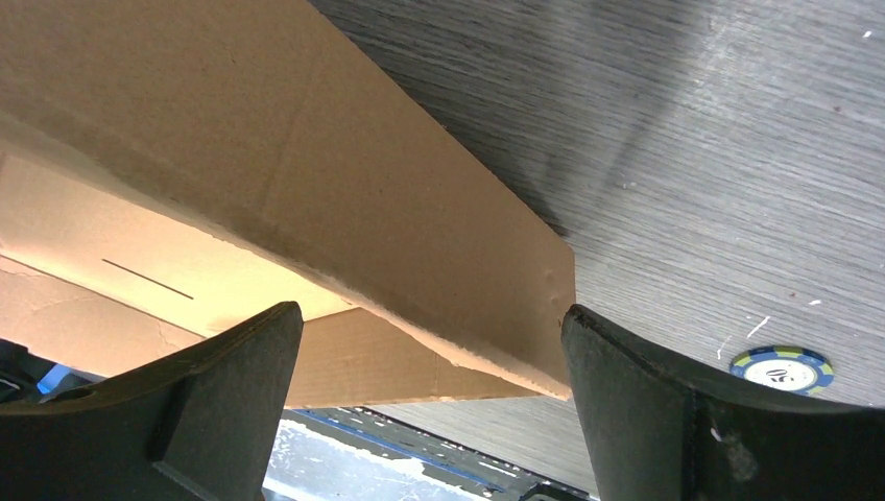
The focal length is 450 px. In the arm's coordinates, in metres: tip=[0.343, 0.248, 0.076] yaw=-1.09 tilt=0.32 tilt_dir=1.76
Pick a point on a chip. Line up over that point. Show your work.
Chip: at (788, 367)
Where the gripper would land: (475, 195)
Offset right in the image ≈ 0.156 m
Offset up in the image ≈ -0.067 m
Image right, in the arm's axes = (cos(yaw), sin(yaw)) = (cos(-1.09), sin(-1.09)) = (0.462, -0.887)
Image up, in the arm's axes = (-sin(yaw), cos(yaw)) = (0.887, 0.462)
Move = offset right × image right + offset up × image up = 0.156 × (0.462, -0.887) + (-0.067) × (0.887, 0.462) = (0.013, -0.169) m
New position = tip + move = (0.343, 0.248) + (0.013, -0.169) = (0.356, 0.079) m
Length of the move = √(0.013² + (-0.169)²) = 0.169 m
Lined up to begin with (within 0.02 m)? 0.169 ≥ 0.02, so no
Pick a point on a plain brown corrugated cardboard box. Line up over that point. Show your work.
Plain brown corrugated cardboard box: at (232, 176)
Where the gripper would land: (475, 195)
Offset right in the image ≈ -0.029 m
Offset up in the image ≈ 0.067 m
Image right, in the arm's axes = (cos(yaw), sin(yaw)) = (cos(-1.09), sin(-1.09)) = (0.462, -0.887)
Image up, in the arm's axes = (-sin(yaw), cos(yaw)) = (0.887, 0.462)
Move = offset right × image right + offset up × image up = -0.029 × (0.462, -0.887) + 0.067 × (0.887, 0.462) = (0.046, 0.057) m
New position = tip + move = (0.343, 0.248) + (0.046, 0.057) = (0.389, 0.305) m
Length of the move = √(0.046² + 0.057²) = 0.073 m
Lined up to begin with (within 0.02 m)? 0.073 ≥ 0.02, so no
